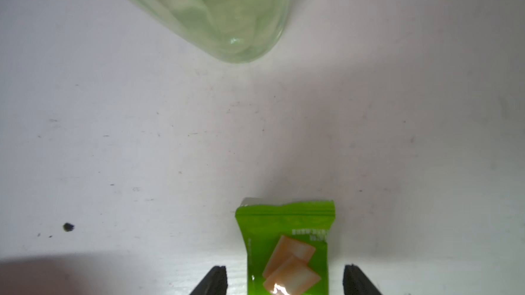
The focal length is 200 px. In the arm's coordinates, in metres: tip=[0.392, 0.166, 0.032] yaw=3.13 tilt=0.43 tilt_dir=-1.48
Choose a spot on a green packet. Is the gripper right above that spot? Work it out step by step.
Green packet: at (285, 231)
Spot straight below the gripper: (284, 268)
Gap right in the image ≈ 0.001 m
Gap up in the image ≈ 0.018 m
Image right, in the arm's axes = (cos(yaw), sin(yaw)) = (cos(3.13), sin(3.13)) = (-1.000, 0.012)
Image up, in the arm's axes = (-sin(yaw), cos(yaw)) = (-0.012, -1.000)
Move = gap right * image right + gap up * image up = 0.001 * (-1.000, 0.012) + 0.018 * (-0.012, -1.000) = (-0.001, -0.018) m
Target = tip + move = (0.392, 0.166) + (-0.001, -0.018) = (0.391, 0.148) m
Distance to move = sqrt((-0.001)^2 + (-0.018)^2) = 0.018 m
Lined up (within 0.02 m)? 0.018 < 0.02, so yes
